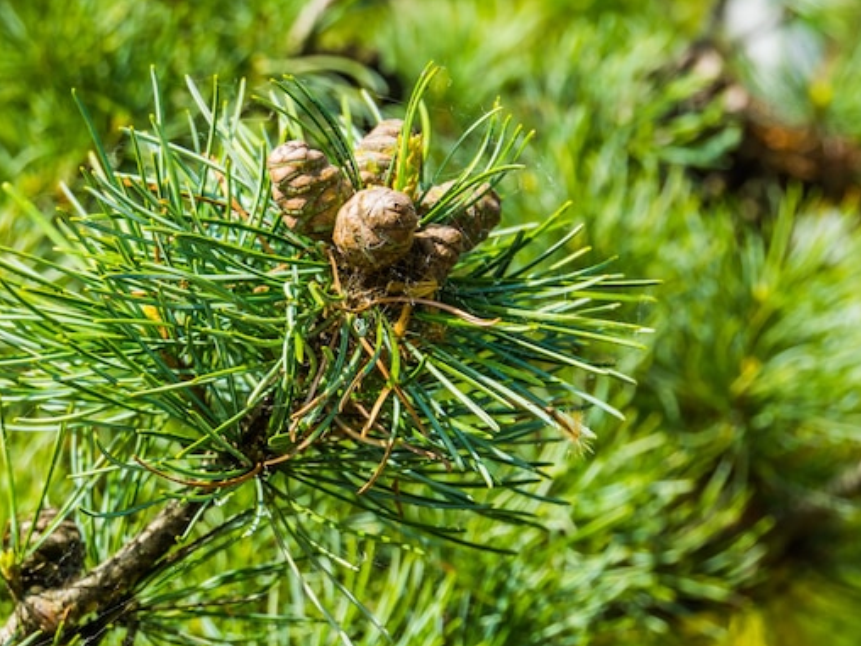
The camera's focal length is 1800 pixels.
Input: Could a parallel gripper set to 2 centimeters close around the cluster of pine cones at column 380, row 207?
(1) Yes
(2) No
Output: (2)
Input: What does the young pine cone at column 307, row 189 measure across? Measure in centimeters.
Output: 1.5 centimeters
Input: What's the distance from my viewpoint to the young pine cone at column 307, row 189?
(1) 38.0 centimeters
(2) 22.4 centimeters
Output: (1)
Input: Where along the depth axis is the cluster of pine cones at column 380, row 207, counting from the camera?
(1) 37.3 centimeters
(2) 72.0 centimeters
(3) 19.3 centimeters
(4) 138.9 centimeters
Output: (1)
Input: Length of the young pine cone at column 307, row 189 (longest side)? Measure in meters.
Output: 0.022 meters
